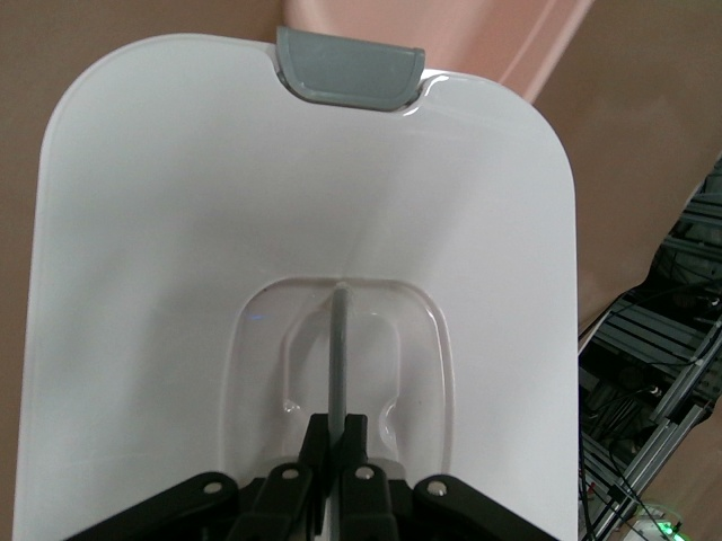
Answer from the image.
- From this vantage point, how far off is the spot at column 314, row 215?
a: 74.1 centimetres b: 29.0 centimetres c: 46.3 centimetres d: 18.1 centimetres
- d
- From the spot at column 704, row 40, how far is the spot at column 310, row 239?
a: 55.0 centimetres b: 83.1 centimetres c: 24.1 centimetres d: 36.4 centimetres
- b
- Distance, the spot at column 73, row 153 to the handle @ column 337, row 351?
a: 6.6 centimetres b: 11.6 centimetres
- b
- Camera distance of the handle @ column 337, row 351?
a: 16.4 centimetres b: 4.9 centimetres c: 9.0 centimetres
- a
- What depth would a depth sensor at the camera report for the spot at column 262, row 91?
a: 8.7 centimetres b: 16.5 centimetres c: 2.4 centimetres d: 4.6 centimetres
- b
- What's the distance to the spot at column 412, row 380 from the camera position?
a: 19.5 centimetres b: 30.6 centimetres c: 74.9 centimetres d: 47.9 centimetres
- a
